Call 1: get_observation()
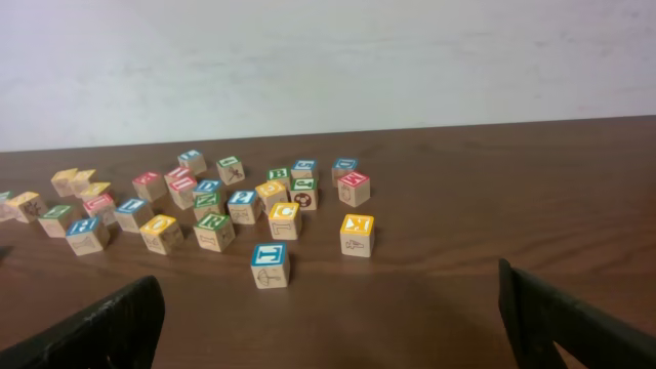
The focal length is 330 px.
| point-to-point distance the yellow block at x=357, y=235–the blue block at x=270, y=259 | 0.087 m |
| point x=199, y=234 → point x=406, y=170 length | 0.290 m |
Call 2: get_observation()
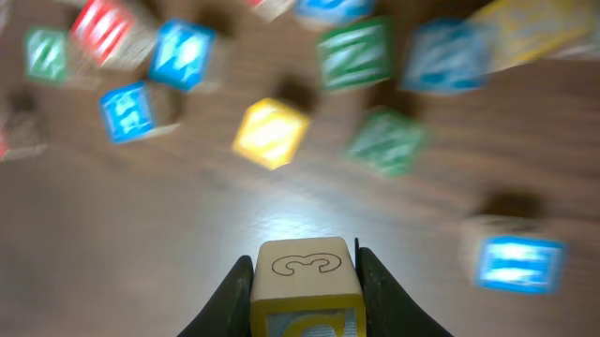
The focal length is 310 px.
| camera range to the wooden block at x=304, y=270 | 0.084 m |
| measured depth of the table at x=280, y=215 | 0.214 m |
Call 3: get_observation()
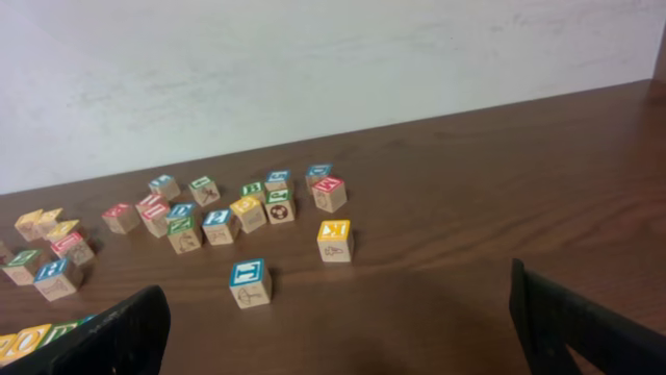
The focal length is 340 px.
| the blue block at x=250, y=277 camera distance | 0.305 m |
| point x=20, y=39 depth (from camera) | 0.529 m |
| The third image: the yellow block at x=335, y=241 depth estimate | 0.331 m |
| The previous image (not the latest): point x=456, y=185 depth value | 0.184 m |
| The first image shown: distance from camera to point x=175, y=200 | 0.453 m |
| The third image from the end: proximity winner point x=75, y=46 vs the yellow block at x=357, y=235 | The yellow block at x=357, y=235 |
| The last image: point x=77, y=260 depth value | 0.414 m |
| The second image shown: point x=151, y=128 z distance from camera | 0.189 m |
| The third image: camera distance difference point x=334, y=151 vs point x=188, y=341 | 0.269 m |
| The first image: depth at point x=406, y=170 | 0.481 m |
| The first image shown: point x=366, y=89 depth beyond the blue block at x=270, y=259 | 0.269 m |
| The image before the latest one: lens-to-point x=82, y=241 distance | 0.262 m |
